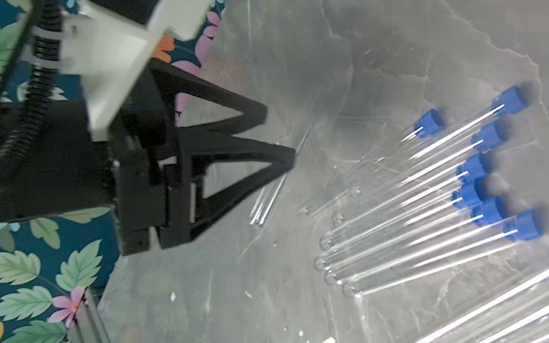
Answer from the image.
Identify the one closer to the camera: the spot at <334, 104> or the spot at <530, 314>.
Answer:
Looks like the spot at <530, 314>.
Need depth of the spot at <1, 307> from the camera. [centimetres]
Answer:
Its depth is about 78.1 cm.
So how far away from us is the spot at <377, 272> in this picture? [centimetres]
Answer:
30.9 cm from the camera.
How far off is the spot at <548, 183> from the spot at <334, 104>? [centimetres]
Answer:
I'd say 23.4 cm.
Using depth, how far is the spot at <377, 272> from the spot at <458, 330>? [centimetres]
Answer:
The distance is about 7.9 cm.
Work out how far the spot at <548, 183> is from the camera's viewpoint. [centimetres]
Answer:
Maybe 21.4 cm.
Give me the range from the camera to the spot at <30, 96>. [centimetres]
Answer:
The depth is 22.1 cm.
